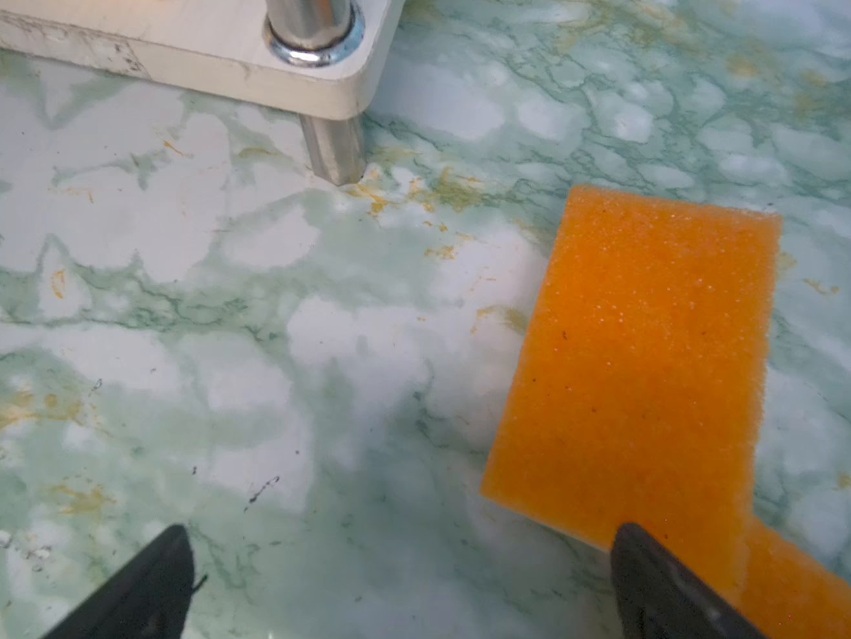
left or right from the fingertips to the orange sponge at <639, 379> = right
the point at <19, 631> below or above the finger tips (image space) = below
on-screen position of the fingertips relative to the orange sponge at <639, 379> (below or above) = below
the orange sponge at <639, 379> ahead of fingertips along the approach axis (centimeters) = 5.1
